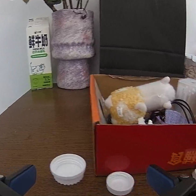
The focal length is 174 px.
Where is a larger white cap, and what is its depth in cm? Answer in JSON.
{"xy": [68, 172], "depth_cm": 18.6}
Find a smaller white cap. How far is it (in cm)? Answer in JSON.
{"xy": [120, 183], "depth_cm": 17.9}
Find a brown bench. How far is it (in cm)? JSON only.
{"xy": [37, 130], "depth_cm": 30.2}
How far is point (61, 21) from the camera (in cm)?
41.8
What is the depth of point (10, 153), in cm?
24.1
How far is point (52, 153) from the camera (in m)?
0.243
